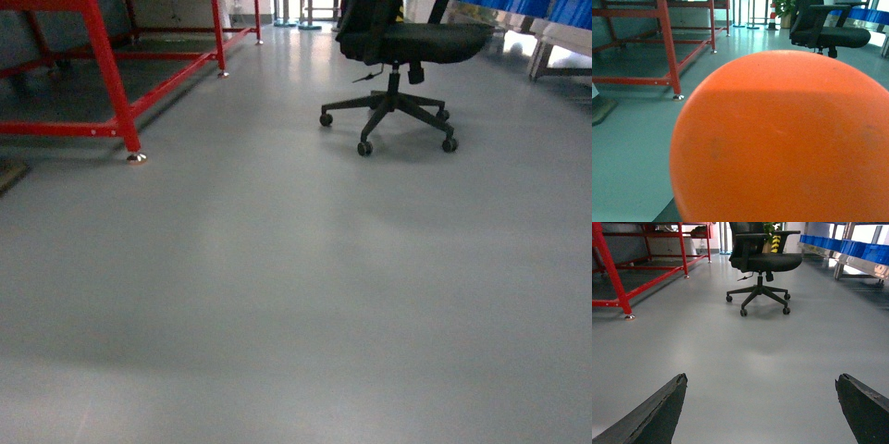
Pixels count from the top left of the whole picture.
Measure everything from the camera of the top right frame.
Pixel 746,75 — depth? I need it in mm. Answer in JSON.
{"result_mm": 76}
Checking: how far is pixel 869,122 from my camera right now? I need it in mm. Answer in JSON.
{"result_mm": 63}
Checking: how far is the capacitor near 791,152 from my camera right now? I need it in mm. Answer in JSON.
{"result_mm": 59}
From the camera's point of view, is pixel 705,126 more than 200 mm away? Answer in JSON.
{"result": false}
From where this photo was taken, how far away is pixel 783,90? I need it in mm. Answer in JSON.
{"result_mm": 69}
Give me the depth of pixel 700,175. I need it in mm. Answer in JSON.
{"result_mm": 60}
